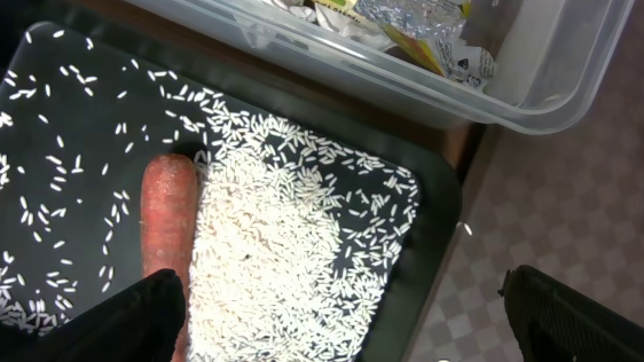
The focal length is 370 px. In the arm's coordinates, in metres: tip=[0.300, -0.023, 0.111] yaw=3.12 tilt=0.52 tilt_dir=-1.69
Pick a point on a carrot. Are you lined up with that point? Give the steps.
Carrot: at (170, 176)
Spot straight below the gripper: (328, 228)
Error right in the image ≈ -0.081 m
Error up in the image ≈ 0.028 m
Image right, in the arm's axes = (cos(yaw), sin(yaw)) = (cos(3.12), sin(3.12)) = (-1.000, 0.022)
Image up, in the arm's axes = (-sin(yaw), cos(yaw)) = (-0.022, -1.000)
Move = error right × image right + error up × image up = -0.081 × (-1.000, 0.022) + 0.028 × (-0.022, -1.000) = (0.080, -0.030) m
Target = tip + move = (0.300, -0.023) + (0.080, -0.030) = (0.380, -0.053) m
Length of the move = √(0.080² + (-0.030)²) = 0.085 m
Lined up (within 0.02 m)? 0.085 ≥ 0.02, so no
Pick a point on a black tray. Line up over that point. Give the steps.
Black tray: at (12, 6)
Spot straight below the gripper: (328, 228)
Error right in the image ≈ -0.178 m
Error up in the image ≈ 0.122 m
Image right, in the arm's axes = (cos(yaw), sin(yaw)) = (cos(3.12), sin(3.12)) = (-1.000, 0.022)
Image up, in the arm's axes = (-sin(yaw), cos(yaw)) = (-0.022, -1.000)
Move = error right × image right + error up × image up = -0.178 × (-1.000, 0.022) + 0.122 × (-0.022, -1.000) = (0.175, -0.126) m
Target = tip + move = (0.300, -0.023) + (0.175, -0.126) = (0.475, -0.149) m
Length of the move = √(0.175² + (-0.126)²) = 0.216 m
Already lined up (within 0.02 m)? 0.216 ≥ 0.02, so no
